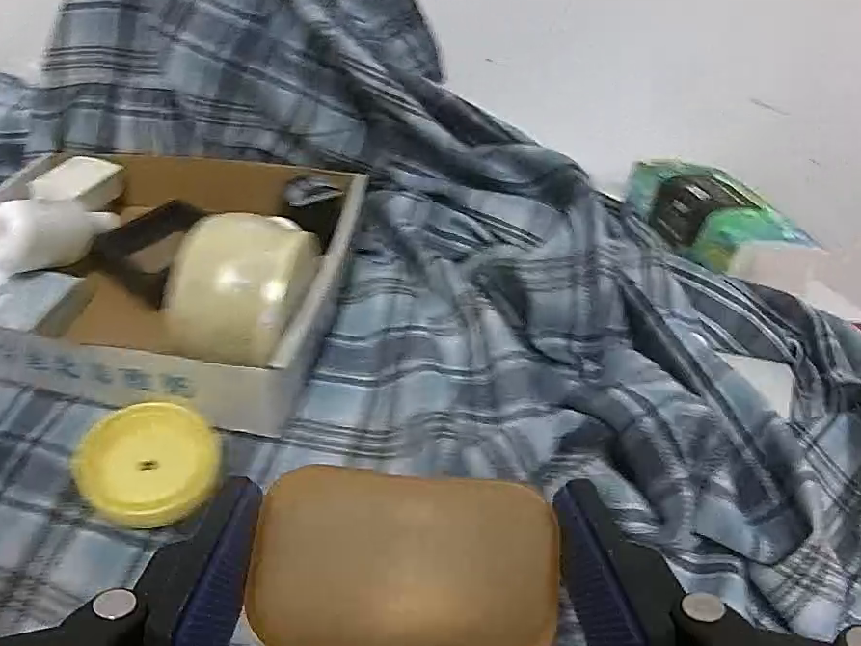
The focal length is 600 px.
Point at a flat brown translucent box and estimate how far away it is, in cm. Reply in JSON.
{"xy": [405, 576], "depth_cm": 10.1}
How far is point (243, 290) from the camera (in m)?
0.22
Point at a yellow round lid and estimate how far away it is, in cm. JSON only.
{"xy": [149, 465], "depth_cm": 21.7}
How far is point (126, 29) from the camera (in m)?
0.32
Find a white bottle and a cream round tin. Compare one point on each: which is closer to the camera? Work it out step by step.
White bottle: pixel (39, 233), depth ≈ 26.6 cm
Cream round tin: pixel (241, 291), depth ≈ 22.0 cm
Depths: 22.0 < 26.6
Closer to the camera: cream round tin
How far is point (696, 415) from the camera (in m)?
0.21
